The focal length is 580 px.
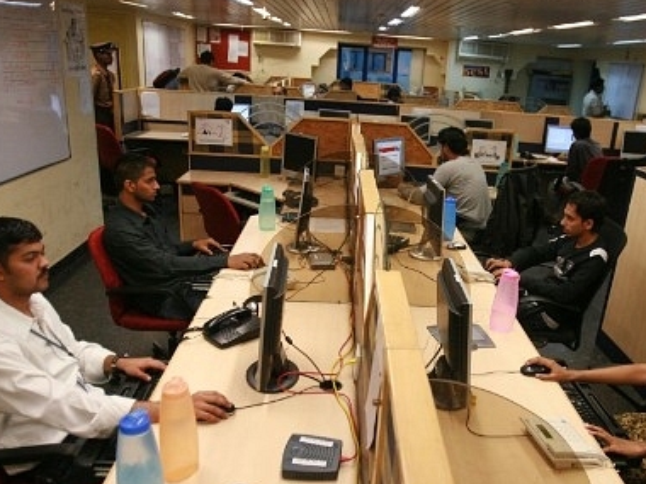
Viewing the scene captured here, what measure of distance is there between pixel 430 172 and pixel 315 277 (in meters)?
2.54

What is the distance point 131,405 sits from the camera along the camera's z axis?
5.64ft

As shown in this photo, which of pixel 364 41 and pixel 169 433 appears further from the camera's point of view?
pixel 364 41

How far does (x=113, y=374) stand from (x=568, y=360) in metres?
2.69

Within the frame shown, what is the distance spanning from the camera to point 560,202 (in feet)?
18.5

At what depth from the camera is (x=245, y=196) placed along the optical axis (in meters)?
4.73

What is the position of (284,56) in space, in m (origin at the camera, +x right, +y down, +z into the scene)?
(-0.86, -4.36, 14.22)

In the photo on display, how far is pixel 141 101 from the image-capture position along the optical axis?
23.3ft

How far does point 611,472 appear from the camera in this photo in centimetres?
145

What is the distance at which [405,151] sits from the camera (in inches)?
192

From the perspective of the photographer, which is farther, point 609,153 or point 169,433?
point 609,153

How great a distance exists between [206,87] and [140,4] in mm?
1456

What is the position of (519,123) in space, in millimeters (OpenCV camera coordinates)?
(2516, -1519, 7353)

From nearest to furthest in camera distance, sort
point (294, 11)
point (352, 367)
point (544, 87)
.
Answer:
point (352, 367) → point (294, 11) → point (544, 87)

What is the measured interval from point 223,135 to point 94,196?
1260 millimetres

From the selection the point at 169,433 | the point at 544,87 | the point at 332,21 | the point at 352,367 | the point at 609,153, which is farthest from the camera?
the point at 544,87

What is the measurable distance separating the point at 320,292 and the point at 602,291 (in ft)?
10.5

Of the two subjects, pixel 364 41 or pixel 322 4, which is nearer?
pixel 322 4

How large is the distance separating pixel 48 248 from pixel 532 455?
156 inches

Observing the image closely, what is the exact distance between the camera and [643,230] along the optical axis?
10.6ft

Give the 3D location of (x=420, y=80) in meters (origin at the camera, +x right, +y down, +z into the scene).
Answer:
(2.43, -3.96, 14.42)

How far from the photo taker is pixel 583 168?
19.1 ft

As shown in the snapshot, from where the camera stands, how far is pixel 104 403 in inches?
66.9
